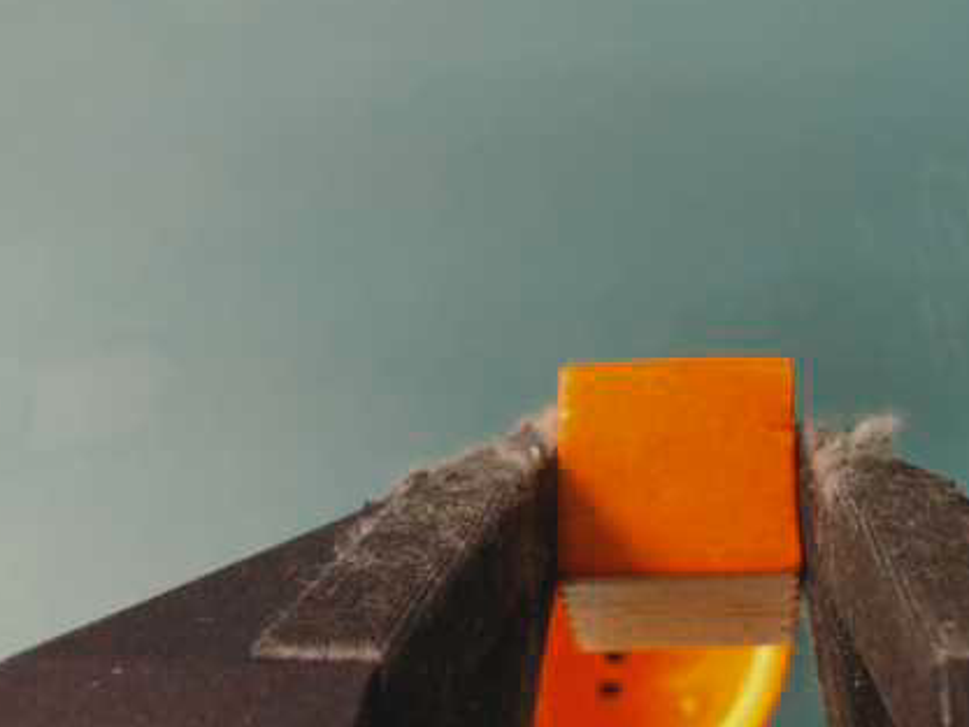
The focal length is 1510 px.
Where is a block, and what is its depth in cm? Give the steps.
Pixel: (677, 516)
Edge pixels: (559, 508), (796, 498)
Size in pixels = √((796 − 559)² + (508 − 498)²) = 237 px
Physical size ≈ 2.2 cm
Depth = focal length × physical size ÷ size in pixels = 1510 × 2.2 ÷ 237 = 14.0 cm
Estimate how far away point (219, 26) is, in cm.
32.2
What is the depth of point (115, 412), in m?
0.295
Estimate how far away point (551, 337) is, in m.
0.300
